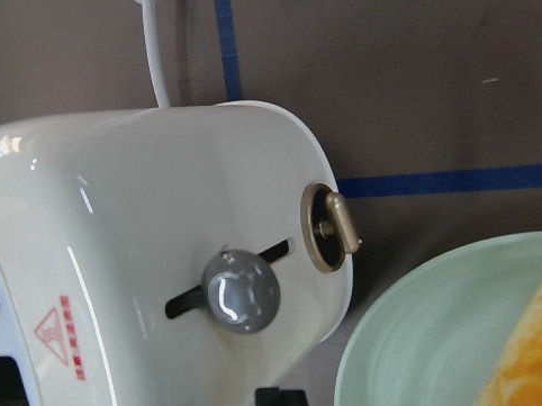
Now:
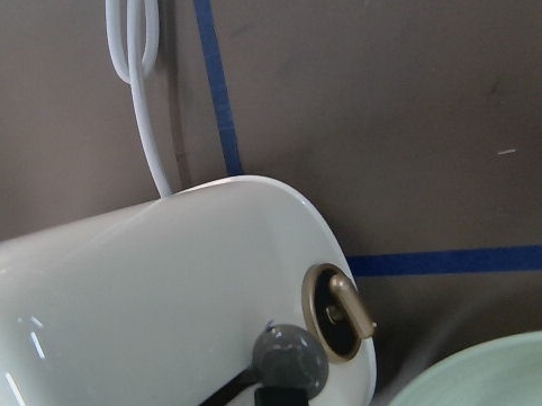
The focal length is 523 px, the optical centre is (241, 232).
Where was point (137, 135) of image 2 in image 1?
[139, 60]
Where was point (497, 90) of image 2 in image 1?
[486, 23]
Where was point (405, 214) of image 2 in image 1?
[394, 138]
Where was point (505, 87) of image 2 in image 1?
[493, 20]
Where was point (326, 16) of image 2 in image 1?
out of view
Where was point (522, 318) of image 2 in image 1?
[491, 234]
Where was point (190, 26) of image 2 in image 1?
out of view
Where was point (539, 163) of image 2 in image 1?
[517, 92]
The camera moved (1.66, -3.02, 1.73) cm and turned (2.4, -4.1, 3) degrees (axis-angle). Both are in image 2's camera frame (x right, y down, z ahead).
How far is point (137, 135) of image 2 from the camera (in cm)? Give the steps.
Match in image 1: (139, 60)
Lens distortion: small
Corrected for the turn = (139, 60) rotated by (-2.4, 4.1, -3) degrees = (170, 90)
Disparity in y = 90 - 135 = -45 px
Pixels from centre = 90 - 232 = -142 px
Depth = (focal length × move down - pixels from centre × move ahead) / disparity = (523 × (-3.02) - (-142) × 1.73) / (-45) = (-1579.46 - (-245.66)) / (-45) = -1333.8 / (-45) = 29.6 cm
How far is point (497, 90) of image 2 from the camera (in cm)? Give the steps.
Match in image 1: (486, 23)
Lens distortion: small
Corrected for the turn = (486, 23) rotated by (-2.4, 4.1, -3) degrees = (518, 27)
Disparity in y = 27 - 90 = -63 px
Pixels from centre = 27 - 232 = -205 px
Depth = (focal length × move down - pixels from centre × move ahead) / disparity = (523 × (-3.02) - (-205) × 1.73) / (-63) = (-1579.46 - (-354.65)) / (-63) = -1224.81 / (-63) = 19.4 cm
